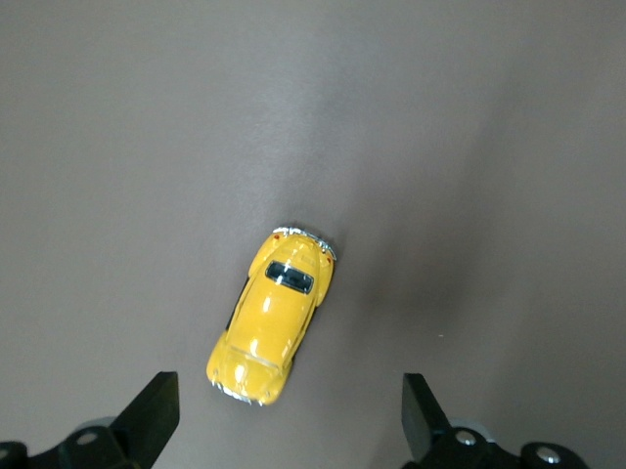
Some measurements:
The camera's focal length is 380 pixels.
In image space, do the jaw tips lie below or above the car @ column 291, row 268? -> below
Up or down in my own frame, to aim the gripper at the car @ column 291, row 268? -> up
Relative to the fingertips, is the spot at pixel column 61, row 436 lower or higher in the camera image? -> lower
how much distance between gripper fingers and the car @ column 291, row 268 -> 2.4 inches
